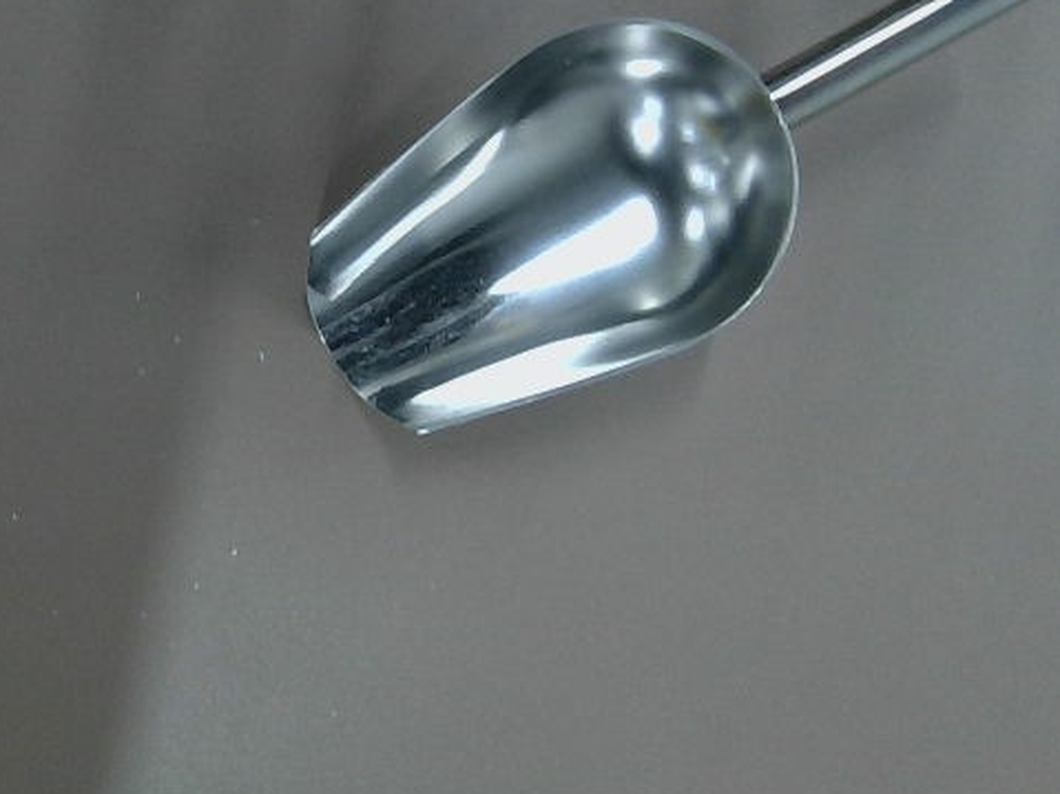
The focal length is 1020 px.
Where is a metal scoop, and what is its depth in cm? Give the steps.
Pixel: (591, 215)
Edges: (619, 25), (780, 255)
Apparent size = sqrt((780 - 619)^2 + (255 - 25)^2) = 281 px
Real size: about 8.0 cm
Distance from the camera = focal length * real size / apparent size = 1020 * 8.0 / 281 = 29.0 cm
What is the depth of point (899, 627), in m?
0.34
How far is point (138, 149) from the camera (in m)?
0.32
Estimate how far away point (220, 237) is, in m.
0.32
